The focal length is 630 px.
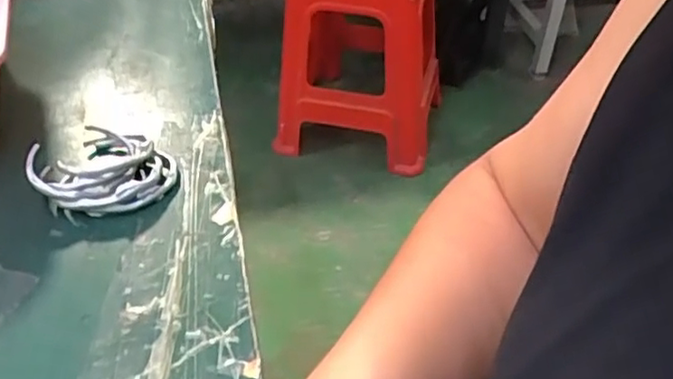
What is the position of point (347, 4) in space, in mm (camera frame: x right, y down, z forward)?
(23, -385, 1293)

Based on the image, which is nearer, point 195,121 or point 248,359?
point 248,359

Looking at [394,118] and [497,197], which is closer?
[497,197]

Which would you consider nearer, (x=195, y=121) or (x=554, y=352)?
(x=554, y=352)

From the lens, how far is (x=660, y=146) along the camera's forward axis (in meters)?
0.196

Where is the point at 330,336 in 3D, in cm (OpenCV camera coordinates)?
(-1.1, 28.2, 123.9)

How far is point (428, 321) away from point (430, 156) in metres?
1.321

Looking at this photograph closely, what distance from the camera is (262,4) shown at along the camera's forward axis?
6.559ft

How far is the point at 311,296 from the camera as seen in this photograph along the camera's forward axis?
1.284 meters

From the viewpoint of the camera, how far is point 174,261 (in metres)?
0.369

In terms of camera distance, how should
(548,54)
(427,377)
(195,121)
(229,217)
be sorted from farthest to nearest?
(548,54), (195,121), (229,217), (427,377)

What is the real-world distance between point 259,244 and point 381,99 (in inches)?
17.23

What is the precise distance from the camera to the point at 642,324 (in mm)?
179

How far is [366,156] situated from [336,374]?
50.00 inches

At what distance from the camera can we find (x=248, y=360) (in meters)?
0.323

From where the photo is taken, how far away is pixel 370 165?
4.939ft

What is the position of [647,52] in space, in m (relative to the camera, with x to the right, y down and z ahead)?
(0.106, -0.047, 0.208)

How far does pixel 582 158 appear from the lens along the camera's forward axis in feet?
0.766

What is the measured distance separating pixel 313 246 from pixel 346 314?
16.1cm

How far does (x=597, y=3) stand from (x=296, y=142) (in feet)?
4.299

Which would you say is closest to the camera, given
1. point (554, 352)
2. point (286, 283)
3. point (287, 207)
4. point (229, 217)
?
point (554, 352)

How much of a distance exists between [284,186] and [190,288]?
1.152 meters

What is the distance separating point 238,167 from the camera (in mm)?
1557
